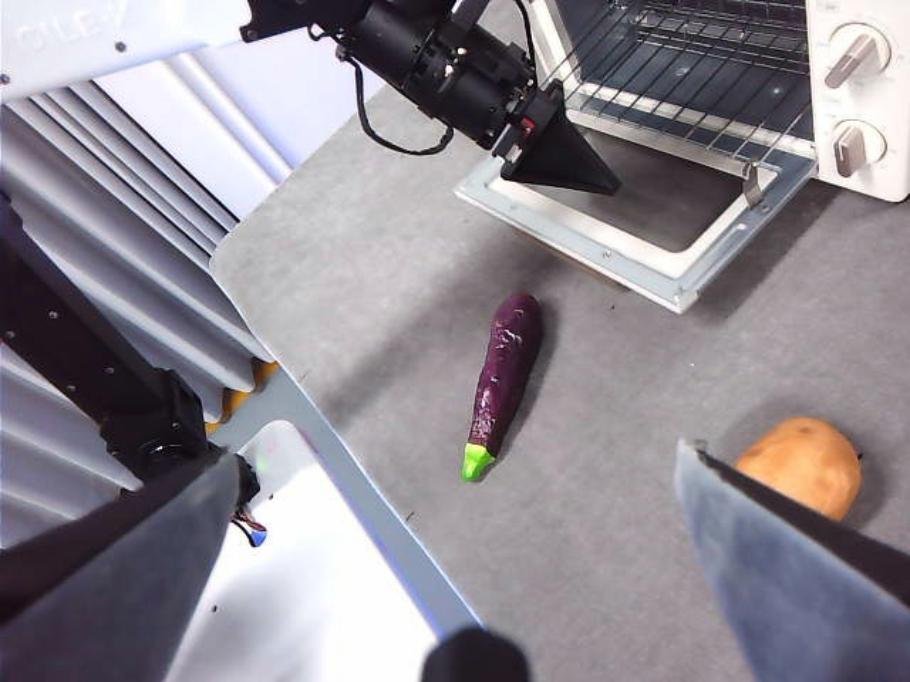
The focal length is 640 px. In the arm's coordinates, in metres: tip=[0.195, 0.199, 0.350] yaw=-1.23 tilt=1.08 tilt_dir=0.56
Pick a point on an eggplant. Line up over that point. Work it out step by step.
Eggplant: pixel (504, 363)
Going straight down, the gripper lands: below the image
Gap right in the image ≈ -0.087 m
Gap up in the image ≈ 0.252 m
Image right, in the arm's axes = (cos(yaw), sin(yaw)) = (cos(-1.23), sin(-1.23)) = (0.334, -0.942)
Image up, in the arm's axes = (-sin(yaw), cos(yaw)) = (0.942, 0.334)
Move = gap right × image right + gap up × image up = -0.087 × (0.334, -0.942) + 0.252 × (0.942, 0.334) = (0.208, 0.166) m
New position = tip + move = (0.195, 0.199) + (0.208, 0.166) = (0.403, 0.365) m
Distance to move = √(0.208² + 0.166²) = 0.266 m
Lined up before the move (within 0.02 m)? 0.266 ≥ 0.02, so no
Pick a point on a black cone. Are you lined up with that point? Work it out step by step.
Black cone: pixel (576, 162)
Going straight down, the gripper lands: below the image
Gap right in the image ≈ 0.012 m
Gap up in the image ≈ 0.329 m
Image right, in the arm's axes = (cos(yaw), sin(yaw)) = (cos(-1.23), sin(-1.23)) = (0.334, -0.942)
Image up, in the arm's axes = (-sin(yaw), cos(yaw)) = (0.942, 0.334)
Move = gap right × image right + gap up × image up = 0.012 × (0.334, -0.942) + 0.329 × (0.942, 0.334) = (0.314, 0.099) m
New position = tip + move = (0.195, 0.199) + (0.314, 0.099) = (0.509, 0.298) m
Distance to move = √(0.314² + 0.099²) = 0.329 m
Lined up (within 0.02 m)? 0.329 ≥ 0.02, so no
